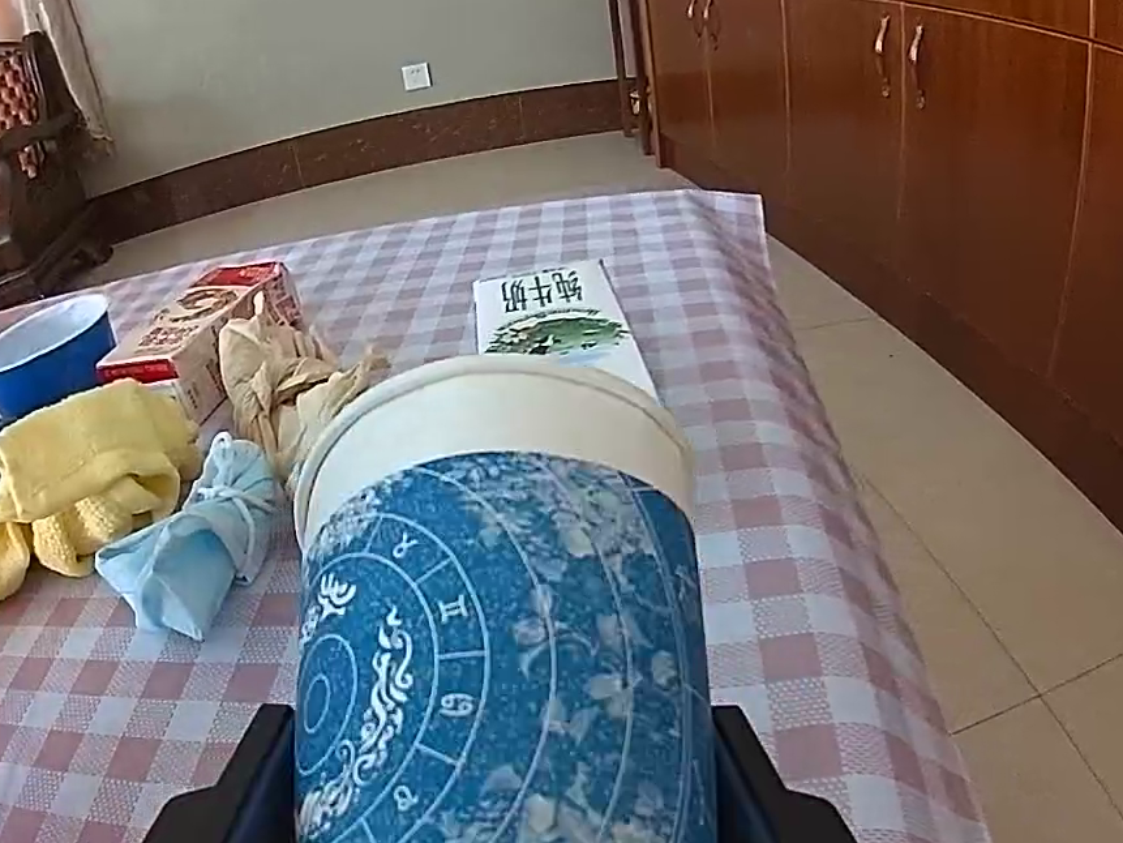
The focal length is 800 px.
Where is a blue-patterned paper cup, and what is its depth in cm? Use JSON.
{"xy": [504, 683], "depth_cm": 8.7}
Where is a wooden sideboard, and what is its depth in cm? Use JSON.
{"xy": [1113, 188], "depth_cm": 64.3}
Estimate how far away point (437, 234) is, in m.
0.495
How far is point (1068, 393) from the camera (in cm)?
82.6
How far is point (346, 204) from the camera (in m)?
2.264
